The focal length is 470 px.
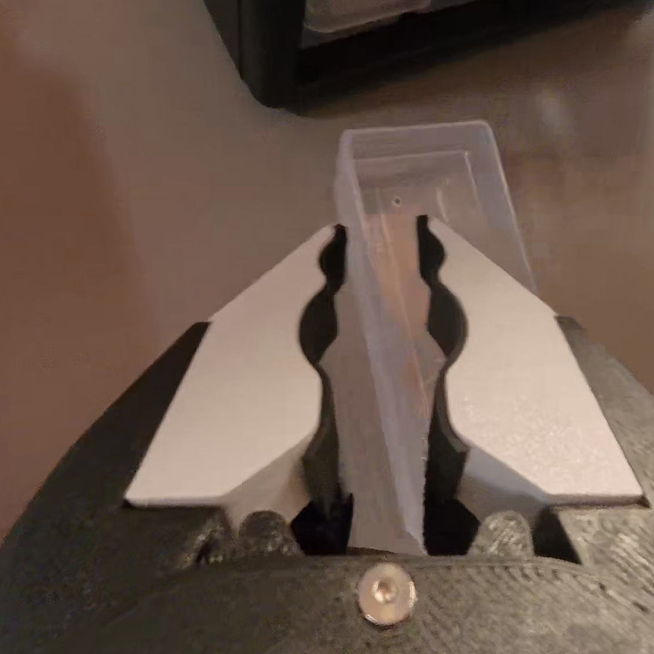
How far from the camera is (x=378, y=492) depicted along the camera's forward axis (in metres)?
0.177

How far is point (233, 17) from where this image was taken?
15.3 cm

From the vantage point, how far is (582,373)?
78 millimetres

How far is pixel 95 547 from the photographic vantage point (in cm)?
6.6

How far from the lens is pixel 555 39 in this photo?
217 mm

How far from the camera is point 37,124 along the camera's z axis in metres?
0.179

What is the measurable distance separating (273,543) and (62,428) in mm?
131

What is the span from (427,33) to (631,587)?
204 millimetres

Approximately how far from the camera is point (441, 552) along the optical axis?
17.3 centimetres

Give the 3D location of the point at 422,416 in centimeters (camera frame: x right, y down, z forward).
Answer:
(3.5, 3.0, 16.2)

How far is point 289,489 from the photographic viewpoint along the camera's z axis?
74mm

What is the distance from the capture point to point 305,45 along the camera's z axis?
0.563 feet

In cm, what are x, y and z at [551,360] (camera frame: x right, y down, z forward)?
(4.2, 0.6, 8.1)

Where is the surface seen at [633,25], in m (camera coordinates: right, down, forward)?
(0.174, -0.170, 0.226)
